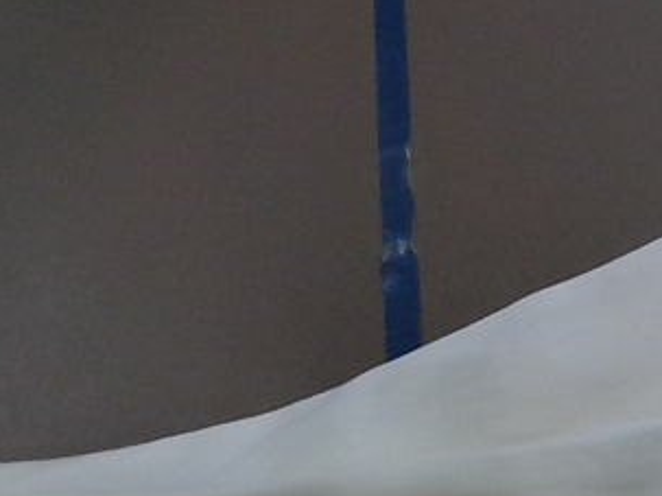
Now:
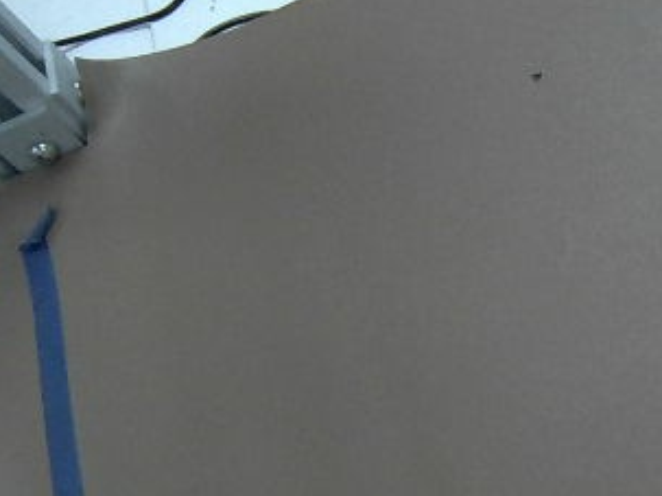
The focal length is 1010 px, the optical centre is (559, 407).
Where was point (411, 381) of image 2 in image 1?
out of view
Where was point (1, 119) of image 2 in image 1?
out of view
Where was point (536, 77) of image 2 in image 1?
out of view
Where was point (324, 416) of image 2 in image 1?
out of view
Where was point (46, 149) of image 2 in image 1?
out of view
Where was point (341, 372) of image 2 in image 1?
out of view
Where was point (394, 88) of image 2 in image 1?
out of view
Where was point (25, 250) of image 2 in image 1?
out of view
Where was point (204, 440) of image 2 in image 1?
out of view
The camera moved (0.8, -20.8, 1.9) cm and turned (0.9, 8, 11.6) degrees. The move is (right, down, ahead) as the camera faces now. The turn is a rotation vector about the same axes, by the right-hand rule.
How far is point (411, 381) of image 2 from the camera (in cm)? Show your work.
In image 1: out of view, so can't triangulate
Depth by eye ≈ 30.6 cm
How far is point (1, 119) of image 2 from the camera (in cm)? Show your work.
In image 1: out of view, so can't triangulate
Depth by eye ≈ 34.6 cm
